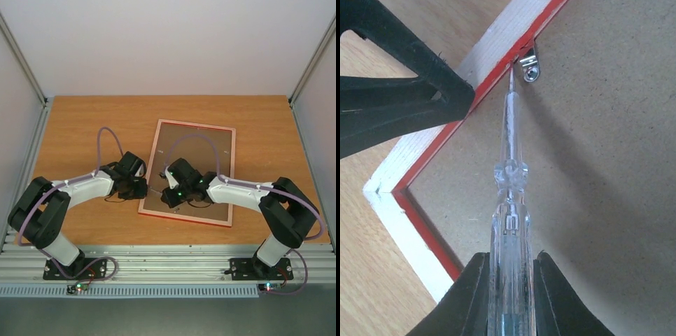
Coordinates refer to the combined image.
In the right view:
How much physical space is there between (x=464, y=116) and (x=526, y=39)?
4.6 cm

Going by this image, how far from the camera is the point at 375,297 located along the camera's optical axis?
17.5cm

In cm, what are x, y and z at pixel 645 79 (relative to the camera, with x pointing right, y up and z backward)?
(5.5, 3.5, -11.2)

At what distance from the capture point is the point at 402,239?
15.6 centimetres

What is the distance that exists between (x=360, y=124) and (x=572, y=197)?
9.0 centimetres

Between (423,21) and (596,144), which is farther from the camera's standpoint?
(423,21)

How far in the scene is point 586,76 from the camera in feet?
0.398

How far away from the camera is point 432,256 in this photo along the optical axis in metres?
0.148

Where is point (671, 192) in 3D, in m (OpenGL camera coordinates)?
(0.065, -0.010, -0.112)

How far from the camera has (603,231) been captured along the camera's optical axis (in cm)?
12.2

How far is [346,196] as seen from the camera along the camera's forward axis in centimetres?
18.7

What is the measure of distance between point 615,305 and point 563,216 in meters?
0.044

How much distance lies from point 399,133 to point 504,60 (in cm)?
5.8

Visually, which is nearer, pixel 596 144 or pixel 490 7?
pixel 596 144

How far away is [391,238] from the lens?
0.561ft

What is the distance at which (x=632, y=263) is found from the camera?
118mm

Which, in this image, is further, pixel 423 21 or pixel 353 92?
pixel 423 21
